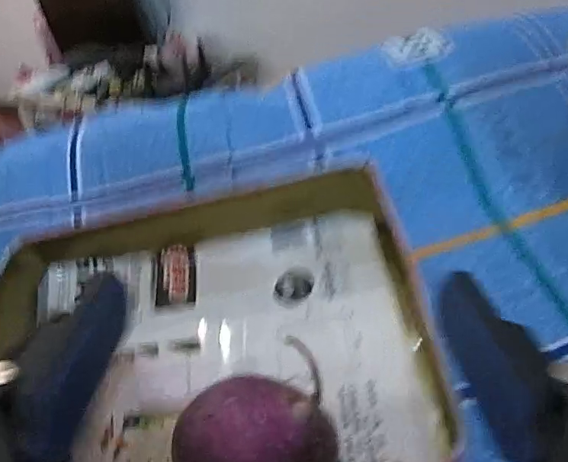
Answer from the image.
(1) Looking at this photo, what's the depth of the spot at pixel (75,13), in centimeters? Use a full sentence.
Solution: In this image, the depth of the spot at pixel (75,13) is roughly 171.7 cm.
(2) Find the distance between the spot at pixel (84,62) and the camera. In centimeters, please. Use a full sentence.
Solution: Looking through the camera, the spot at pixel (84,62) is about 192.2 cm away.
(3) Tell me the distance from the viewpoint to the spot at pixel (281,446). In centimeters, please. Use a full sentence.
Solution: The distance from the camera to the spot at pixel (281,446) is 12.1 cm.
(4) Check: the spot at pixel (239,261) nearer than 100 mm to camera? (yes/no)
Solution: no
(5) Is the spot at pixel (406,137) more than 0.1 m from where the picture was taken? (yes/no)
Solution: yes
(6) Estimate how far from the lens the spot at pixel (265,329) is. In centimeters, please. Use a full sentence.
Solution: From the viewpoint of this photo, the spot at pixel (265,329) is 21.1 cm away.
